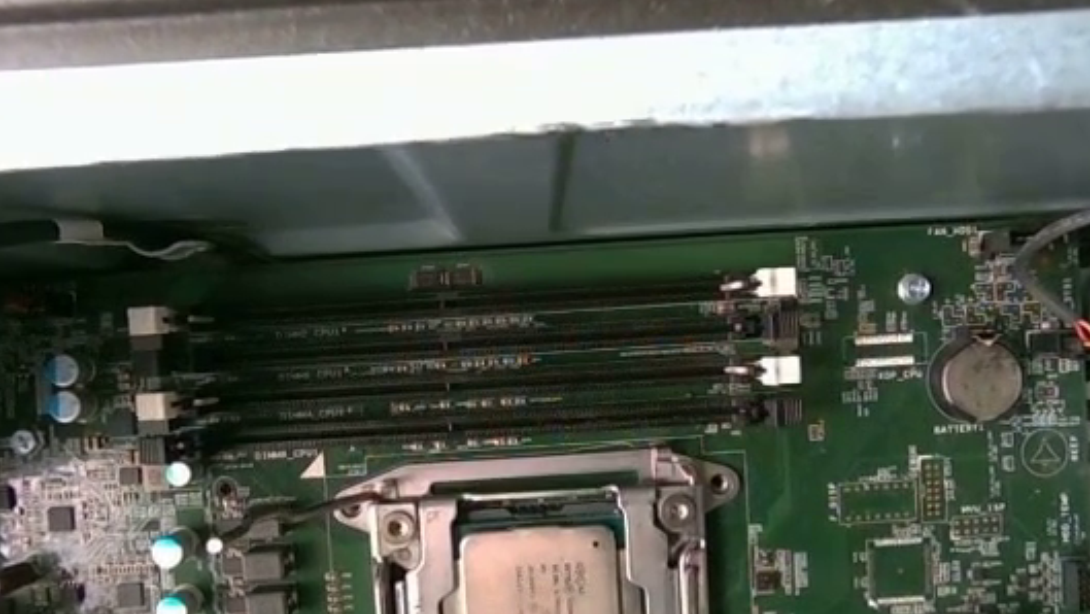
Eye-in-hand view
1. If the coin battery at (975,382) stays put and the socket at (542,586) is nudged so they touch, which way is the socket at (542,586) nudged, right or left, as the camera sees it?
right
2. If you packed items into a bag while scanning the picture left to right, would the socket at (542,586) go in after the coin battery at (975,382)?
no
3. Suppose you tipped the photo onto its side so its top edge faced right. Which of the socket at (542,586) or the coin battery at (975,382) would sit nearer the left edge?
the socket
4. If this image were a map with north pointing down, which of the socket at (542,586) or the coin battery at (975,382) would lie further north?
the socket
